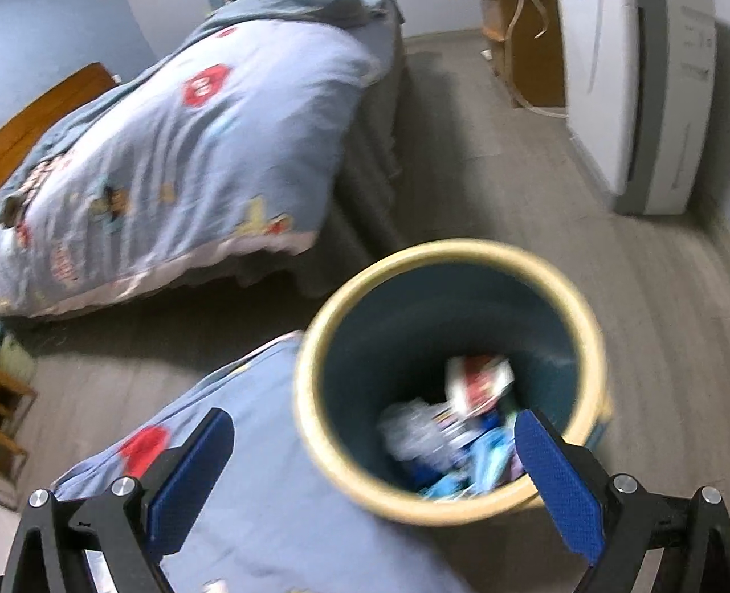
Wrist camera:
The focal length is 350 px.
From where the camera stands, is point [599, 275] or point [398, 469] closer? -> point [398, 469]
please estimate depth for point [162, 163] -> 0.427 meters
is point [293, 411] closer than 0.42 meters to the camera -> yep
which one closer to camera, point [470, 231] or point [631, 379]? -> point [631, 379]
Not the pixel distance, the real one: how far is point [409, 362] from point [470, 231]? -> 0.413 meters
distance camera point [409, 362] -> 0.433 meters
